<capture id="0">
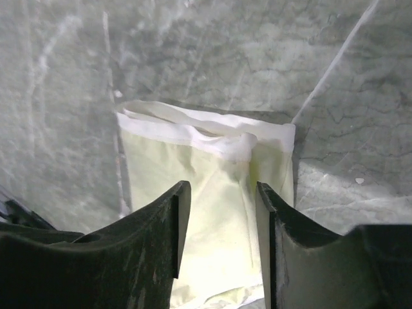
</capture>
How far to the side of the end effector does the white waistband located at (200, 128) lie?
1.8 centimetres to the left
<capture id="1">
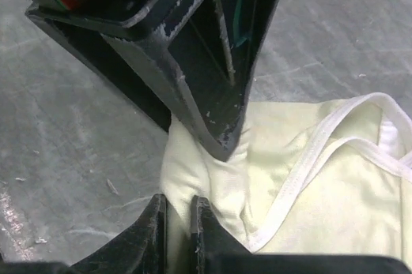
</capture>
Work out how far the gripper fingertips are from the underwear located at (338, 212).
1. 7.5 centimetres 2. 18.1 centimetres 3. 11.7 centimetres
1
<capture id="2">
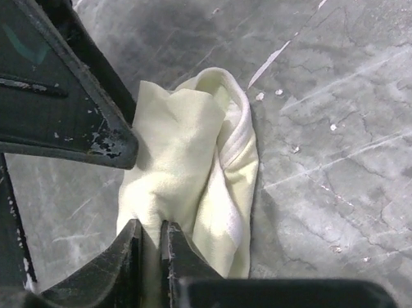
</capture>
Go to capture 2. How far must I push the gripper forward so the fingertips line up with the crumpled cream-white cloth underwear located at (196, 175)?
1.5 centimetres
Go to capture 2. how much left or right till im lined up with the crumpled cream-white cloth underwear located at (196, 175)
1.6 centimetres to the right
